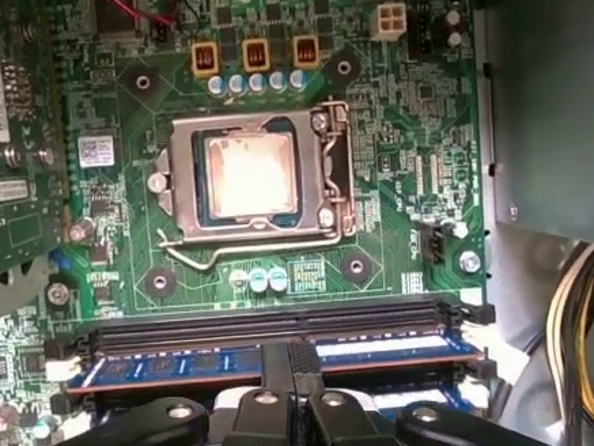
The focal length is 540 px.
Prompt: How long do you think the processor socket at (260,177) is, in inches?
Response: Roughly 3.0 inches.

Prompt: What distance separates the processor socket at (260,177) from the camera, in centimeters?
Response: Roughly 19.8 centimeters.

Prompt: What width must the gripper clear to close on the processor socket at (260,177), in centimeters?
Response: Roughly 4.6 centimeters.

